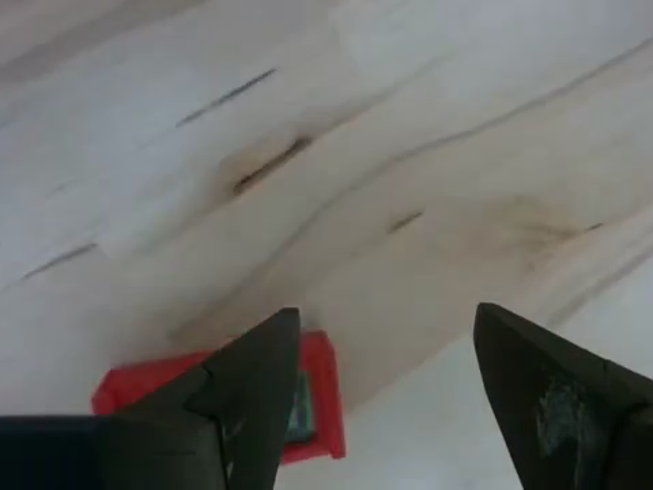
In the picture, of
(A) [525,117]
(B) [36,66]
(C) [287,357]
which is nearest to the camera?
(C) [287,357]

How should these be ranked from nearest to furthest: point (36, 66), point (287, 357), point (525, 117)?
point (287, 357), point (36, 66), point (525, 117)

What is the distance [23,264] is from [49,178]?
0.023 m

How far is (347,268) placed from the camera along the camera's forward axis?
136 millimetres

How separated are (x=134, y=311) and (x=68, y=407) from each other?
0.108ft

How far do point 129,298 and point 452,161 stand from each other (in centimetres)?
10.3

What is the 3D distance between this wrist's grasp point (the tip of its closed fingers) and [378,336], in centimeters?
3.5

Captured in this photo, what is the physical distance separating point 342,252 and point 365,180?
0.023 m

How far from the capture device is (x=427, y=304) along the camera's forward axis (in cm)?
14.4

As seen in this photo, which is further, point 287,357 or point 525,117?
point 525,117

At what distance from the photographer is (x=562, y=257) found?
0.152 meters

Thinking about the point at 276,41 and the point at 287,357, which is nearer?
the point at 287,357

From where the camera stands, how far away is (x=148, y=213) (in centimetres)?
12.1

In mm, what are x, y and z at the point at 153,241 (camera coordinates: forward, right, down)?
(123, -47, -1)

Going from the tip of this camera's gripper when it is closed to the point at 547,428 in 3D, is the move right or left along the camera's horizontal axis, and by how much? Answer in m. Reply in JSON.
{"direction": "right", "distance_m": 0.021}

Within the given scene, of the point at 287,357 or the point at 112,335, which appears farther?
the point at 112,335

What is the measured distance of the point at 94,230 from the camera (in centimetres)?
11.9

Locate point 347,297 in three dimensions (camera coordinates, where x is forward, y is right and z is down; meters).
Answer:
(0.137, 0.007, 0.016)

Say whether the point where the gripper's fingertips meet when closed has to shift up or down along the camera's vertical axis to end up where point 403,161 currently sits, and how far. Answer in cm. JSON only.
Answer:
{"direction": "up", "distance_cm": 4.6}

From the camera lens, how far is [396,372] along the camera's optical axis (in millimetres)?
146

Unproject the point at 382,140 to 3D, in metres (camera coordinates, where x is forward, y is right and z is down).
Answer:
(0.131, 0.017, -0.031)

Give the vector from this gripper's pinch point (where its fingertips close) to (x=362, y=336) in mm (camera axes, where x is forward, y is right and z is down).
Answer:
(32, -5, 9)

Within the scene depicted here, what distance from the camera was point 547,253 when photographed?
0.150 metres

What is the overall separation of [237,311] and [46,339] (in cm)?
5.0

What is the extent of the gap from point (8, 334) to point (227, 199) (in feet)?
0.219

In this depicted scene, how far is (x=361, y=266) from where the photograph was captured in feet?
0.448

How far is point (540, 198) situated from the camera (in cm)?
14.6
